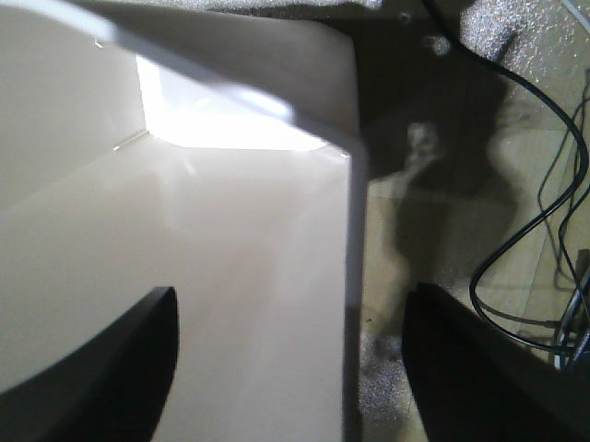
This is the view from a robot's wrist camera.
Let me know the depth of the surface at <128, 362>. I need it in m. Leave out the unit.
0.084

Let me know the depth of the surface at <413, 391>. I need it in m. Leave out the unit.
0.112

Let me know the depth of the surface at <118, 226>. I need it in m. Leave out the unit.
0.381

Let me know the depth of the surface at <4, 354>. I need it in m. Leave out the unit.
0.257

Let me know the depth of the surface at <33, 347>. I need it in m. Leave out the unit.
0.263

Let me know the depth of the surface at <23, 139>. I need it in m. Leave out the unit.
0.396

